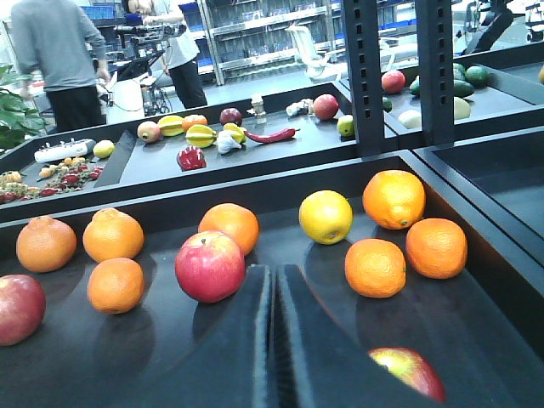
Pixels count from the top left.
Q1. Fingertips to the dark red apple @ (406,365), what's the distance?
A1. Approx. 0.264 m

